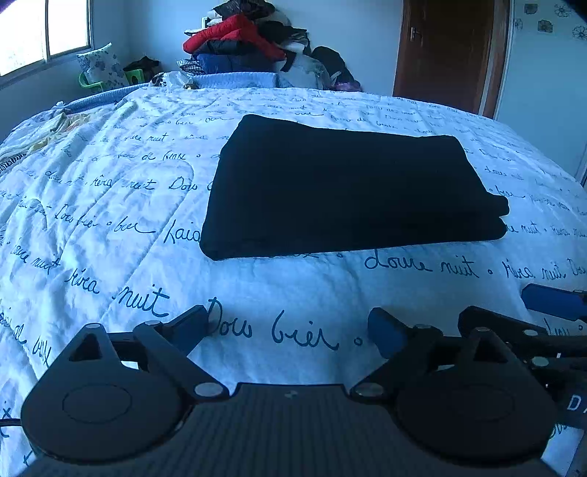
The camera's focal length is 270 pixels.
**Question:** Which of the two, the black pants located at (x=349, y=187) or the spot at (x=236, y=272), is further from the camera?
**Answer:** the black pants located at (x=349, y=187)

**Question:** What is the distance between the camera and the spot at (x=210, y=341)? Roughly is fine.
**Answer:** 14 cm

**Question:** which is deeper the spot at (x=136, y=97) or the white bedspread located at (x=110, y=206)
**Answer:** the spot at (x=136, y=97)

**Question:** Tell me how far into the scene the spot at (x=364, y=20) sits, measured from the camera. Roughly is fine.
**Answer:** 166 cm

